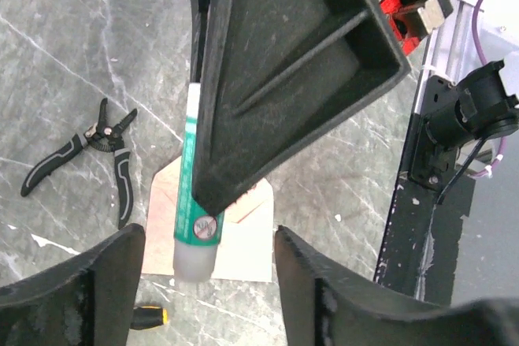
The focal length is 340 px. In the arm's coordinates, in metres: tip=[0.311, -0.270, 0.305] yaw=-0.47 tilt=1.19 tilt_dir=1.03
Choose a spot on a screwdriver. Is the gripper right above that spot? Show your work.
Screwdriver: at (150, 315)
Going straight down, the gripper lands at: (208, 231)
Offset right in the image: about -0.032 m
Offset up in the image: about -0.050 m
Image right, in the arm's axes = (cos(yaw), sin(yaw)) = (cos(-0.47), sin(-0.47)) = (0.892, -0.453)
Image up, in the arm's axes = (-sin(yaw), cos(yaw)) = (0.453, 0.892)
Move = offset right * image right + offset up * image up = -0.032 * (0.892, -0.453) + (-0.050) * (0.453, 0.892) = (-0.051, -0.030) m
New position = tip + move = (0.311, -0.270) + (-0.051, -0.030) = (0.260, -0.300) m
Length of the move = sqrt((-0.051)^2 + (-0.030)^2) = 0.059 m
Lined up (within 0.02 m)? 0.059 >= 0.02, so no
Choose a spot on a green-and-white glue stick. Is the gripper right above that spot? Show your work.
Green-and-white glue stick: at (197, 226)
Going straight down, the gripper lands at: (208, 231)
Offset right in the image: about -0.007 m
Offset up in the image: about -0.002 m
Image right, in the arm's axes = (cos(yaw), sin(yaw)) = (cos(-0.47), sin(-0.47)) = (0.892, -0.453)
Image up, in the arm's axes = (-sin(yaw), cos(yaw)) = (0.453, 0.892)
Move = offset right * image right + offset up * image up = -0.007 * (0.892, -0.453) + (-0.002) * (0.453, 0.892) = (-0.007, 0.001) m
New position = tip + move = (0.311, -0.270) + (-0.007, 0.001) = (0.304, -0.269) m
Length of the move = sqrt((-0.007)^2 + 0.001^2) = 0.007 m
Lined up (within 0.02 m)? 0.007 < 0.02, so yes
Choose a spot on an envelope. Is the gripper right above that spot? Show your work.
Envelope: at (243, 263)
Going straight down, the gripper lands at: (208, 231)
Offset right in the image: about 0.081 m
Offset up in the image: about 0.012 m, ignoring height (the point only appears below the landing spot because of the viewpoint)
Image right, in the arm's axes = (cos(yaw), sin(yaw)) = (cos(-0.47), sin(-0.47)) = (0.892, -0.453)
Image up, in the arm's axes = (-sin(yaw), cos(yaw)) = (0.453, 0.892)
Move = offset right * image right + offset up * image up = 0.081 * (0.892, -0.453) + 0.012 * (0.453, 0.892) = (0.078, -0.026) m
New position = tip + move = (0.311, -0.270) + (0.078, -0.026) = (0.389, -0.296) m
Length of the move = sqrt(0.078^2 + (-0.026)^2) = 0.082 m
Lined up (within 0.02 m)? 0.082 >= 0.02, so no
